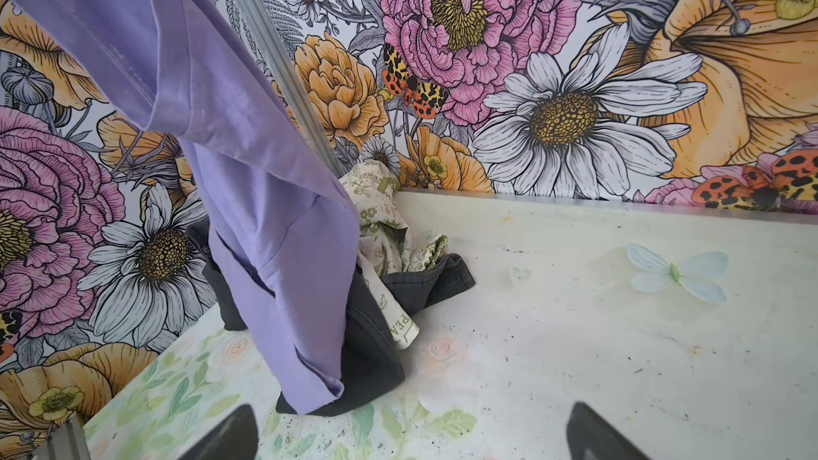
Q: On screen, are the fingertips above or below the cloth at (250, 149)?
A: below
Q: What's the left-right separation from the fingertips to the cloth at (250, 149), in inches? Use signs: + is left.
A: 4.7
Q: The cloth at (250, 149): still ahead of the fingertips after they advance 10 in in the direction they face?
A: no
